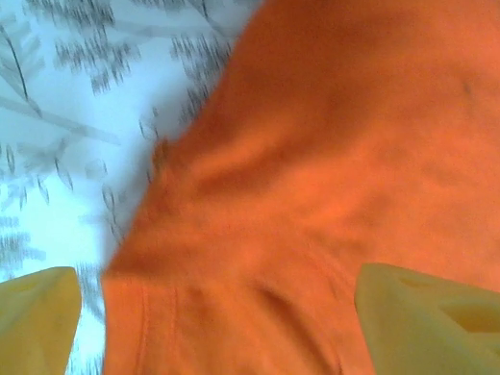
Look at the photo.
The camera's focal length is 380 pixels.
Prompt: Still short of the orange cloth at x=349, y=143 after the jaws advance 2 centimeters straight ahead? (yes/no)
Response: Yes

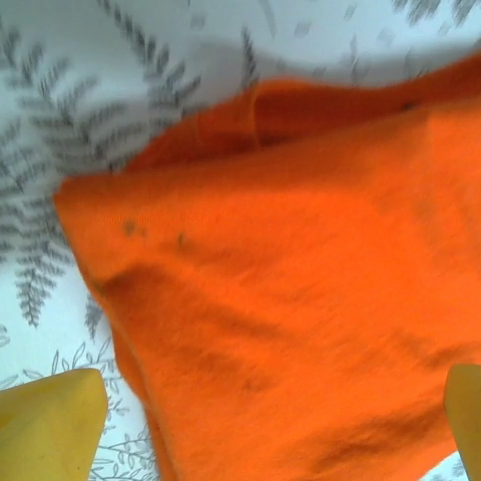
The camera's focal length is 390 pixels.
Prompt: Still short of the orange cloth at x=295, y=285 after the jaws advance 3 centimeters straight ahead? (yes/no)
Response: Yes

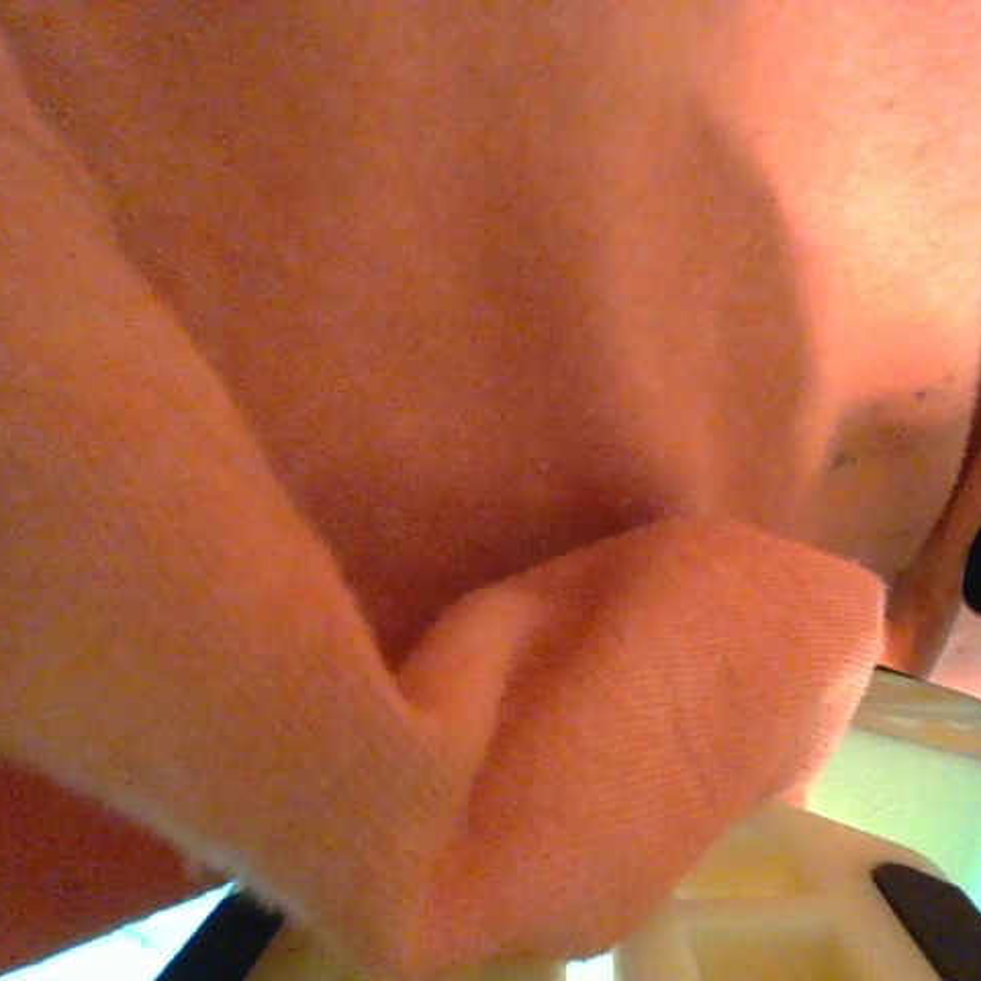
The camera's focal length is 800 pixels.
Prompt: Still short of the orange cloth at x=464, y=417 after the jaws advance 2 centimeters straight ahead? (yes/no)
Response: No

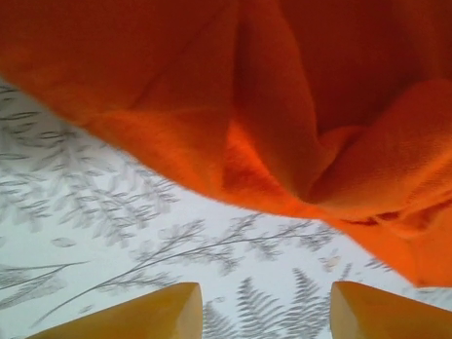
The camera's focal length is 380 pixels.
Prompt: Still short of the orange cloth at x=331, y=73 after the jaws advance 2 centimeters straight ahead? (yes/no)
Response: Yes

